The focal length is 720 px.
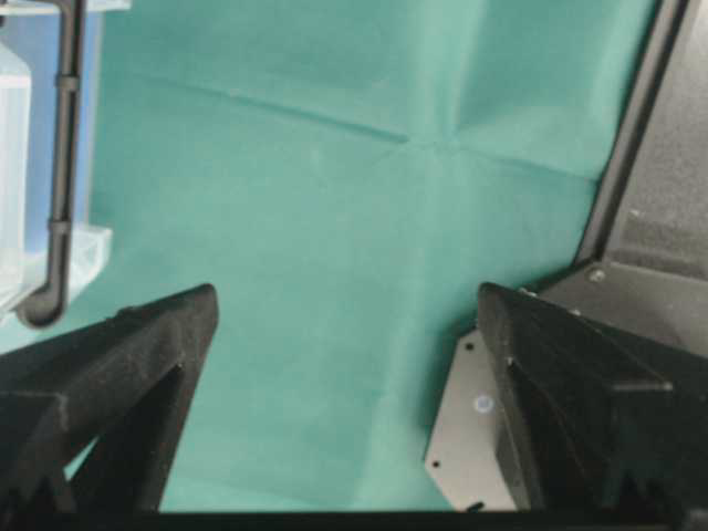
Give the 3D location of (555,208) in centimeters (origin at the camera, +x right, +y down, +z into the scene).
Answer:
(11.0, -3.5, 38.2)

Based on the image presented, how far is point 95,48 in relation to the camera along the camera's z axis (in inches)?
14.19

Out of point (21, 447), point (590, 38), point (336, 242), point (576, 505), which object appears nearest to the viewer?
point (21, 447)

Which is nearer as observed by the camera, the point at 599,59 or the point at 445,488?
the point at 599,59

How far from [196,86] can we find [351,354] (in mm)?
172

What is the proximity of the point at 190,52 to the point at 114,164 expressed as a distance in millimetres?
73

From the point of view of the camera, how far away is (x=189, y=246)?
404 millimetres

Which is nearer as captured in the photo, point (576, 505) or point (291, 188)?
point (576, 505)

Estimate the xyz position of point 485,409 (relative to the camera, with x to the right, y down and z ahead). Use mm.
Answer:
(78, 77, 412)

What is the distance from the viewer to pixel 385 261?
15.75 inches

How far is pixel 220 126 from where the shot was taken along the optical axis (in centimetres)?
38.1

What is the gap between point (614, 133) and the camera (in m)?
0.361

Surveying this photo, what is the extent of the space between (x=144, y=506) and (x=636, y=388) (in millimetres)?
82

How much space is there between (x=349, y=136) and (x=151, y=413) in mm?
271

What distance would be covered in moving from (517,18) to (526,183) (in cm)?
8.2

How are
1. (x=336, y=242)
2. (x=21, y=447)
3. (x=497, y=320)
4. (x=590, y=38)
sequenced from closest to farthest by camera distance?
(x=21, y=447) < (x=497, y=320) < (x=590, y=38) < (x=336, y=242)

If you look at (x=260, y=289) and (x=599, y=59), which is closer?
(x=599, y=59)

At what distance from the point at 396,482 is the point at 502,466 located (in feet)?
0.226

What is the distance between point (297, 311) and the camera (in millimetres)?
414

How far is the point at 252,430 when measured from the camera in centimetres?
44.4

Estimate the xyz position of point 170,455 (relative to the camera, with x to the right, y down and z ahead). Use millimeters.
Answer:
(-34, 34, 137)

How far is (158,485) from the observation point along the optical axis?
13.0 cm

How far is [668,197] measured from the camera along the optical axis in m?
0.369
